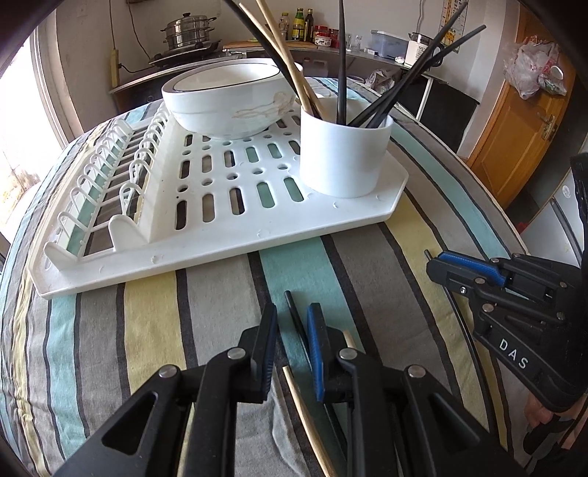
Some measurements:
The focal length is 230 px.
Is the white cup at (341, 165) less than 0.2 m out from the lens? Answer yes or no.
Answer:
yes
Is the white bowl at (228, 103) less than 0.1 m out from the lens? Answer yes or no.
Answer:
no
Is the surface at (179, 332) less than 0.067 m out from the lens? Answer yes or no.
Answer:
no
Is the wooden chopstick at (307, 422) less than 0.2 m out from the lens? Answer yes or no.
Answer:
yes
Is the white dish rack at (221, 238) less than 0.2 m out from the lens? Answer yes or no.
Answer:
yes
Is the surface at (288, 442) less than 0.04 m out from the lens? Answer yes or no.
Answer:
no
